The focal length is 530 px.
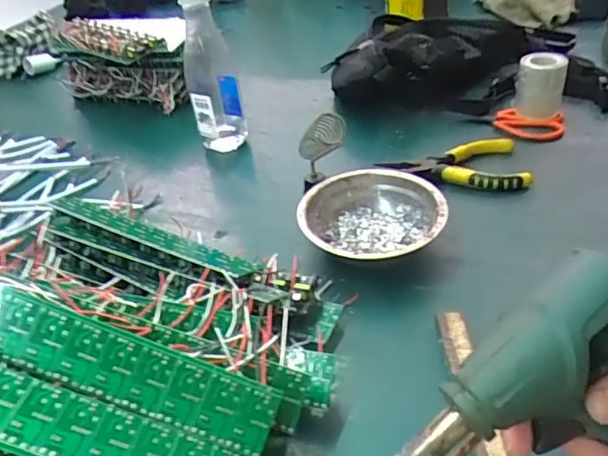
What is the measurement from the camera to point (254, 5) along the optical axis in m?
0.94

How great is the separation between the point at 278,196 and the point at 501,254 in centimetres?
23.0

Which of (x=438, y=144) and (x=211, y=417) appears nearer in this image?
(x=211, y=417)

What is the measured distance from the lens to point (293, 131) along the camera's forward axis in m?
0.65

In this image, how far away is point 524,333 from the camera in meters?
0.21

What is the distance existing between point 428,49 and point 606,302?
0.48 meters

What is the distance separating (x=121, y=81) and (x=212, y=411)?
582 mm

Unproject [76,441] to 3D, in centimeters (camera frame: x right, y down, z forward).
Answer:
(-11.7, 11.0, 27.4)

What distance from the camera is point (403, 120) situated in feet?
2.07

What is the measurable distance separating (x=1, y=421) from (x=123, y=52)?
1.770 feet

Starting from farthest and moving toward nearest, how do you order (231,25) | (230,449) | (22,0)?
(22,0) → (231,25) → (230,449)

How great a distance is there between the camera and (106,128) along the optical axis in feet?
2.59

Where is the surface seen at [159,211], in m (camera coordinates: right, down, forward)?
(-0.155, -0.018, 0.574)

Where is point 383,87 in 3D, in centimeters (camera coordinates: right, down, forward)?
(9.1, -16.0, 60.7)

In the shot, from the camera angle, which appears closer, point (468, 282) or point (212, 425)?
point (212, 425)

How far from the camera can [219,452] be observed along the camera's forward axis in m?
0.29

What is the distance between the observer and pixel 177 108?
0.73m

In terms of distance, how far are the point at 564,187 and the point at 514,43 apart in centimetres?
23.5

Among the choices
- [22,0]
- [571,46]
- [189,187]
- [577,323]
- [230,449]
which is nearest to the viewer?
[577,323]

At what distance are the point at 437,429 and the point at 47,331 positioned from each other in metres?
0.22

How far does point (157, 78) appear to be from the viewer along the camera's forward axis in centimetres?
72.3

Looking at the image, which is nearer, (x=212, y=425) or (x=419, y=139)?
(x=212, y=425)

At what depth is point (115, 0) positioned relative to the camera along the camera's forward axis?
3.828 ft
